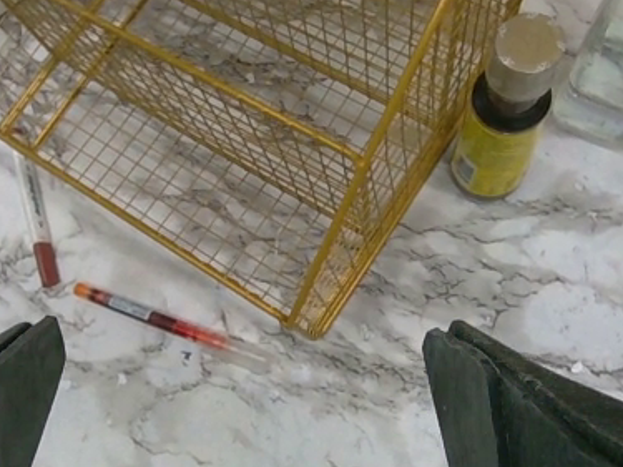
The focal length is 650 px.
The surface at (328,5) has a depth from the camera of 0.462 metres.
The image puts the surface at (489,319) at a depth of 0.394 metres.
The surface at (319,444) sits 0.389 metres from the camera.
Given the surface at (27,37) and the surface at (575,376), the farther one from the lens is the surface at (27,37).
The camera sees the surface at (394,343) at a depth of 0.398 metres.
The range from the camera to the surface at (356,299) is 0.409 metres.
